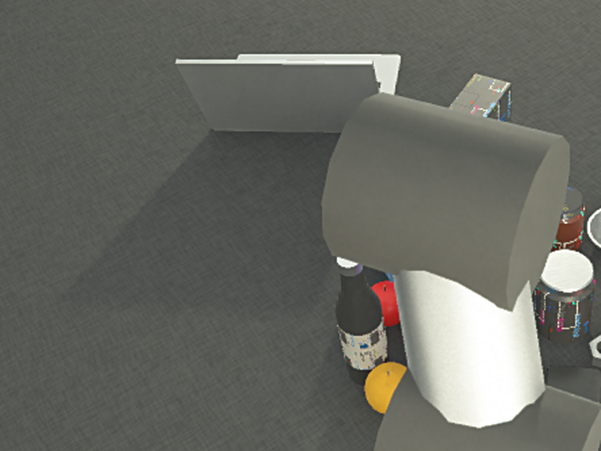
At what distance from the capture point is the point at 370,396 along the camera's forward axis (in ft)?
3.902

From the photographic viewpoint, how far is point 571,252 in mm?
1207

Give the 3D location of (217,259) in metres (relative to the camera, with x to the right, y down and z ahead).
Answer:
(-0.128, 0.053, 1.463)

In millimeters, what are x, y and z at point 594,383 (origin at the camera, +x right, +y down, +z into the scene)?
(389, 210, 1185)

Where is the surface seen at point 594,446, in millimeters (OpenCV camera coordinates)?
(167, 126, 509)

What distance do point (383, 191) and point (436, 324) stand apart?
0.247 ft

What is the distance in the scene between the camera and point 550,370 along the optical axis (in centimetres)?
121.1

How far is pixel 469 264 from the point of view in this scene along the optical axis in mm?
455

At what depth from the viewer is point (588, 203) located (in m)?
1.420

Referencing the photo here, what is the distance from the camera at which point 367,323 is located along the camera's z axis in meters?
1.156

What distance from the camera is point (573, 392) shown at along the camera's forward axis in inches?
46.54

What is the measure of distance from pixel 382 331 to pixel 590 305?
0.936ft

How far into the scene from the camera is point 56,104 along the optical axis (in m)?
1.806

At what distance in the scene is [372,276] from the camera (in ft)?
4.550
